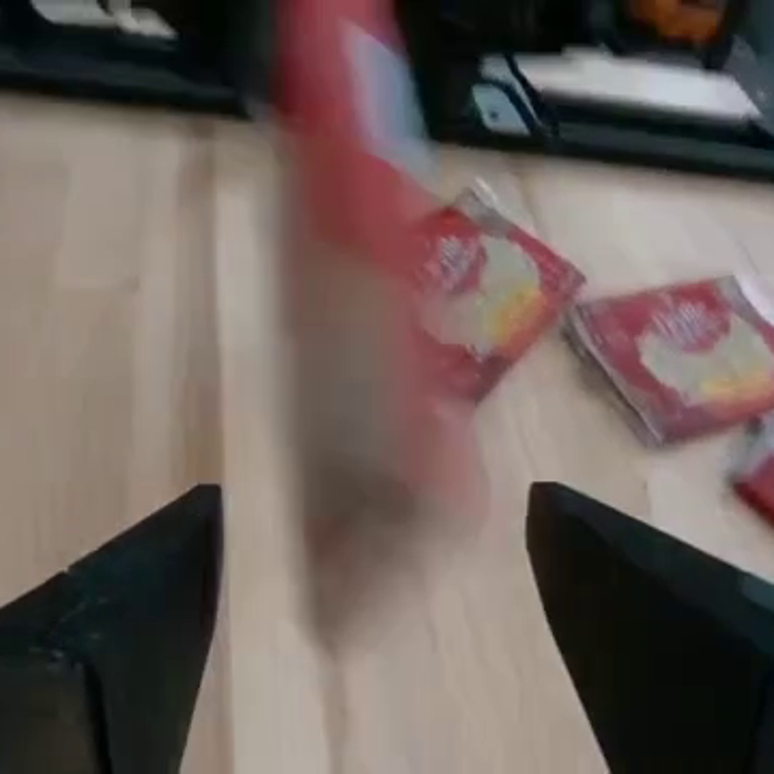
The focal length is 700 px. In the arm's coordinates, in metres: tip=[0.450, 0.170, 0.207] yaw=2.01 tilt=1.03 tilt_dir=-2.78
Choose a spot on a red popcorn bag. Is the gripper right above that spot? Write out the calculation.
Red popcorn bag: at (693, 351)
Going straight down, the gripper lands at: (262, 758)
Error right in the picture ~ 0.262 m
Error up in the picture ~ 0.237 m
Picture right, in the arm's axes = (cos(yaw), sin(yaw)) = (cos(2.01), sin(2.01)) = (-0.425, 0.905)
Picture up, in the arm's axes = (-sin(yaw), cos(yaw)) = (-0.905, -0.425)
Move = error right * picture right + error up * picture up = 0.262 * (-0.425, 0.905) + 0.237 * (-0.905, -0.425) = (-0.326, 0.136) m
Goal = tip + move = (0.450, 0.170) + (-0.326, 0.136) = (0.124, 0.306) m
Distance to move = sqrt((-0.326)**2 + 0.136**2) = 0.353 m
Lined up (within 0.02 m)? 0.353 >= 0.02, so no
